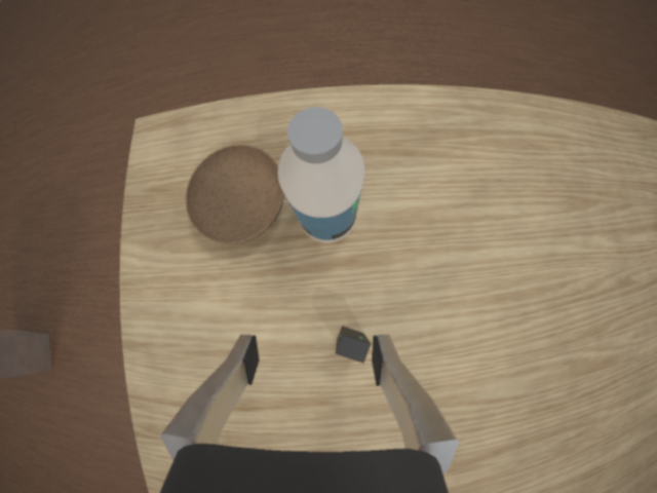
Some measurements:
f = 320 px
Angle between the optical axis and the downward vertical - 9 deg
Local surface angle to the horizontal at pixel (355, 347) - 0 deg
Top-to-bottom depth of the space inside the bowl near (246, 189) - 3 centimeters
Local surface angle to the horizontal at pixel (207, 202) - 33 deg
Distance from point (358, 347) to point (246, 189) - 21 centimeters
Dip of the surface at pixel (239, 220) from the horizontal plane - 1 deg
